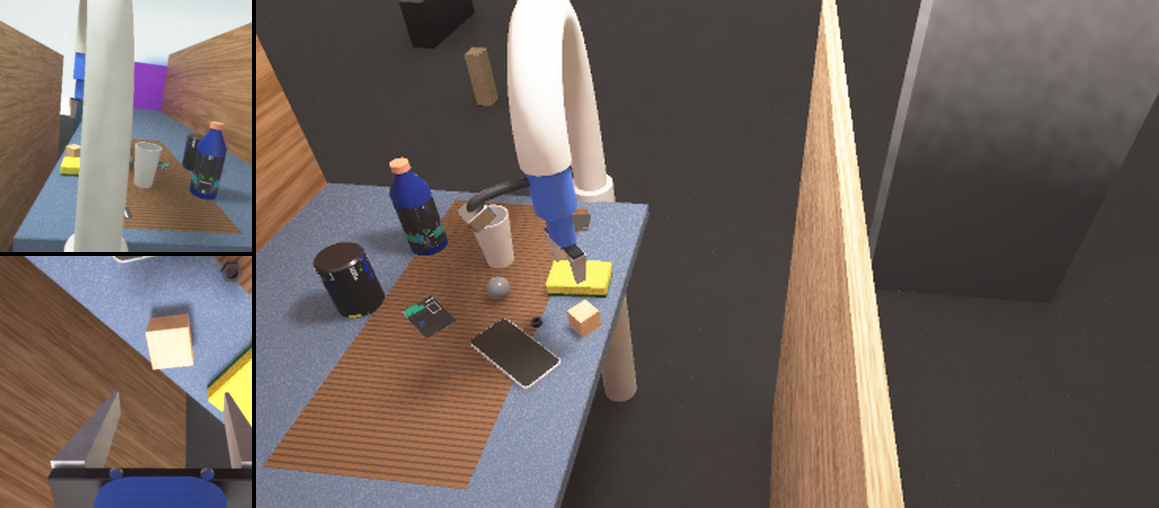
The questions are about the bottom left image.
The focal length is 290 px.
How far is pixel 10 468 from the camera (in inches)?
19.50

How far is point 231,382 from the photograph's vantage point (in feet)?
0.853

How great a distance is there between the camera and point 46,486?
512 millimetres

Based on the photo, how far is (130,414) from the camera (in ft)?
2.499

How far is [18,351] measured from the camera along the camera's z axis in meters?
0.653

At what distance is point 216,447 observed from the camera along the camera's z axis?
4.046 feet

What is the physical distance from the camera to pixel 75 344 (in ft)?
2.625

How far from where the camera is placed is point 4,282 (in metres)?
0.770

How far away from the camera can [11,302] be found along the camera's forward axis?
0.739 m
